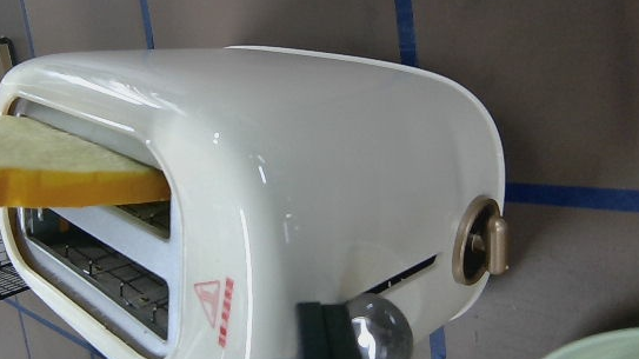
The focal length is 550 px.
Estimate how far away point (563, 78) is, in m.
0.24
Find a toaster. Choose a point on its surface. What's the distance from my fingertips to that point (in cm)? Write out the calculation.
Where the fingertips would meet: at (321, 337), depth ≈ 16.0 cm
Toaster: at (332, 178), depth ≈ 17.4 cm
Ahead = object depth - fingertip depth = 17.4 - 16.0 = 1.4 cm
Right of the fingertips ≈ 0.4 cm
Down from the fingertips ≈ -4.6 cm
Straight-line distance = sqrt(ahead^2 + right^2 + down^2) = sqrt(1.4^2 + 0.4^2 + (-4.6)^2) = 4.8 cm
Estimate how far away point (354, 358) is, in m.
0.13
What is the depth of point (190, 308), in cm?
18.6
